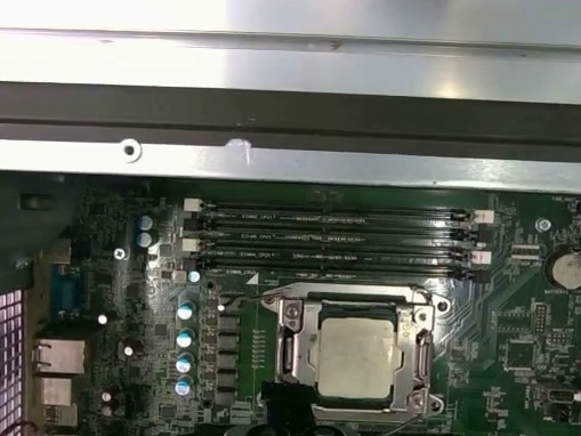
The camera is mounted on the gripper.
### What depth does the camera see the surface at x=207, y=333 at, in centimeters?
24.7 centimetres or so.

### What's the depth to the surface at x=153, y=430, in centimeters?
That's 24.6 centimetres.

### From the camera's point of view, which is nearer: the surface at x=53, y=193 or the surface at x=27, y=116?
The surface at x=27, y=116 is in front.

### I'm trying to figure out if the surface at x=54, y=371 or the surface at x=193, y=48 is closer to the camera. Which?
It's the surface at x=54, y=371.

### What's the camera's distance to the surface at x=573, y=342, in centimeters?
I'd estimate 25.8 centimetres.

